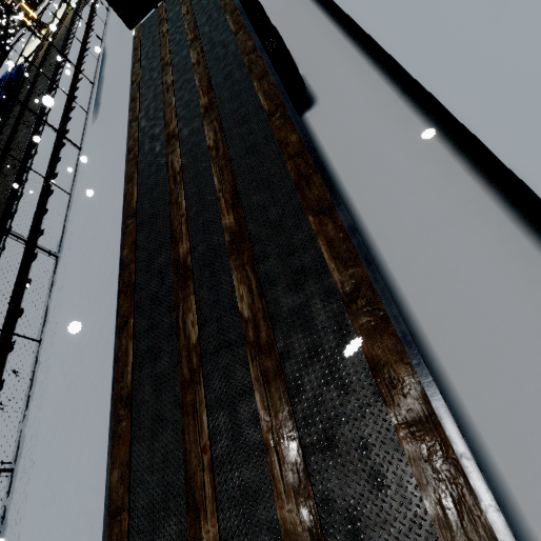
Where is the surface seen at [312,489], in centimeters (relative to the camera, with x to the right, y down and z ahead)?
(19, 102, 152)

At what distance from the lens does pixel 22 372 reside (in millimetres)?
5624

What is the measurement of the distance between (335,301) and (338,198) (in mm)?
742

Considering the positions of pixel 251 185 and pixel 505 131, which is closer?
pixel 251 185

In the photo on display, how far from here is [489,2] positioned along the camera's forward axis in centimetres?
396

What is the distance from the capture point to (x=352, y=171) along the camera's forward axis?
449cm

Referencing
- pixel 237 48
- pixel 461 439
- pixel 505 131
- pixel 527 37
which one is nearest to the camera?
pixel 461 439

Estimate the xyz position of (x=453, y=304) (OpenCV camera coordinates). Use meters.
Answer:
(1.65, 0.32, 3.10)

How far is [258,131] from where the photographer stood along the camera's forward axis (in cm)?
312

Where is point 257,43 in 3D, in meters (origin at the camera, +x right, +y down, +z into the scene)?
(-0.16, -2.55, 3.94)

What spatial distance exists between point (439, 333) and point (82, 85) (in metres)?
14.8

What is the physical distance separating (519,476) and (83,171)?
10.2m

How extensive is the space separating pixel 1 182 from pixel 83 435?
1257 centimetres

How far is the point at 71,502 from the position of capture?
3.94m

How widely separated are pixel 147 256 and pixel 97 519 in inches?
125

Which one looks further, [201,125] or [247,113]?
[201,125]

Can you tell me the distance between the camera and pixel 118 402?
7.90 ft

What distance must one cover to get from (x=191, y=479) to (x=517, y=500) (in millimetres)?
2248

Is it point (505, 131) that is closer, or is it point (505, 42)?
point (505, 131)

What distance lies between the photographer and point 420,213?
3722mm

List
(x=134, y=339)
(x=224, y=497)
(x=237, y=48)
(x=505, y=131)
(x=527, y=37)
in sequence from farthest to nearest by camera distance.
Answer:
(x=237, y=48), (x=527, y=37), (x=505, y=131), (x=134, y=339), (x=224, y=497)

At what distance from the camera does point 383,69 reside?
5.09 meters

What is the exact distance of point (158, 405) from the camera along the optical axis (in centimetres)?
222
